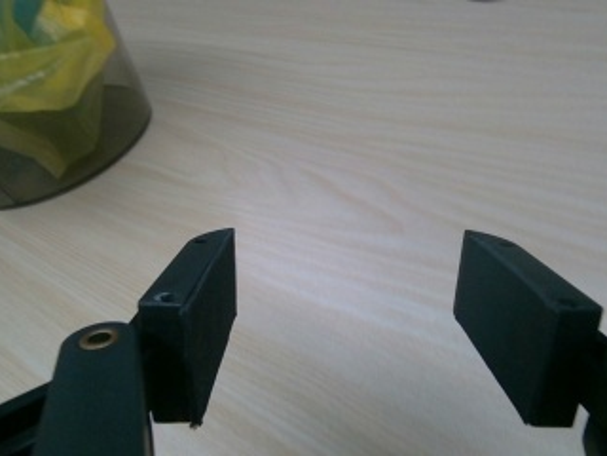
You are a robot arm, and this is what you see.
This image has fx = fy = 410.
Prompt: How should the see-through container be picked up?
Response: Grip its rim or side gently, keeping it upright.

Prompt: Quick sanity check: the bin at <48, 160> more than 10 cm out from the camera? Reply YES or NO.
Response: YES.

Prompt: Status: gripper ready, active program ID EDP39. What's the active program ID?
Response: EDP39

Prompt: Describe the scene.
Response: Two black gripper fingers are held open over a pale wood-grain surface. At the upper left is part of a clear, smoky container with crumpled yellow plastic inside. A small dark object is just visible at the top edge, and the space between the fingers is empty.

